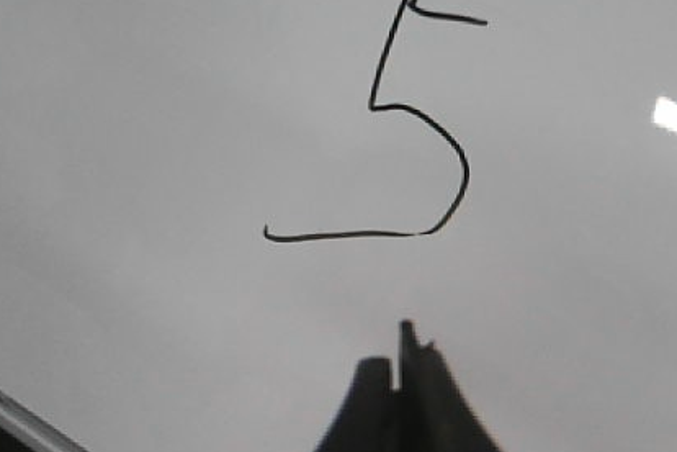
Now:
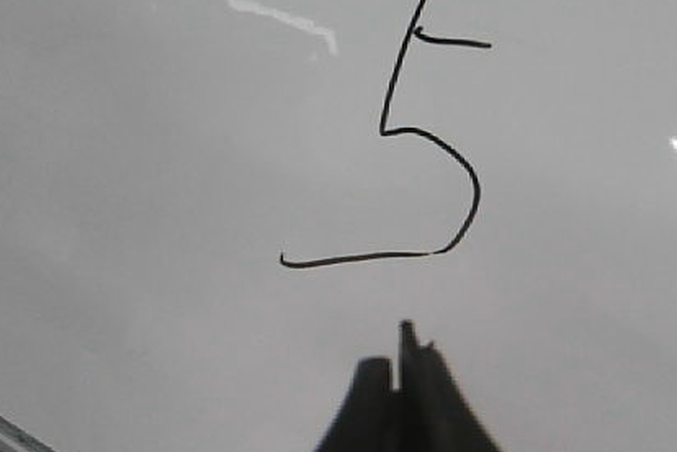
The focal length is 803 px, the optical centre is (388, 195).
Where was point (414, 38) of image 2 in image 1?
[408, 10]
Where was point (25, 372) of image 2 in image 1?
[5, 335]
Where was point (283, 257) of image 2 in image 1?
[267, 230]
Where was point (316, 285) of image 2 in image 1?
[300, 260]
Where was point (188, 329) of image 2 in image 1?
[171, 299]
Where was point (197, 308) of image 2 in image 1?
[179, 278]
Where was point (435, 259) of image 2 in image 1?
[421, 240]
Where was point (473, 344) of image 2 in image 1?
[457, 326]
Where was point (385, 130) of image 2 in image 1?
[374, 105]
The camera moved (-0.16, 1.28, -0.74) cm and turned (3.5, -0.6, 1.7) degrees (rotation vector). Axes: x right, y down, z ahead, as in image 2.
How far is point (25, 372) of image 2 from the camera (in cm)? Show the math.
Match in image 1: (5, 335)
Lens distortion: small
With the camera's turn undone = (5, 335) rotated by (-3.5, 0.6, -1.7) degrees = (15, 397)
Parallax in y = 397 - 372 = 25 px
Pixels from centre = 397 - 195 = 202 px
Depth = (focal length × move down - pixels from centre × move ahead) / parallax = (803 × 1.28 - 202 × (-0.74)) / 25 = (1027.84 - (-149.48)) / 25 = 1177.32 / 25 = 47.1 cm
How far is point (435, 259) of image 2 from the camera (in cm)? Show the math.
Match in image 1: (421, 240)
Lens distortion: small
With the camera's turn undone = (421, 240) rotated by (-3.5, 0.6, -1.7) degrees = (432, 288)
Parallax in y = 288 - 259 = 29 px
Pixels from centre = 288 - 195 = 93 px
Depth = (focal length × move down - pixels from centre × move ahead) / parallax = (803 × 1.28 - 93 × (-0.74)) / 29 = (1027.84 - (-68.82)) / 29 = 1096.66 / 29 = 37.8 cm
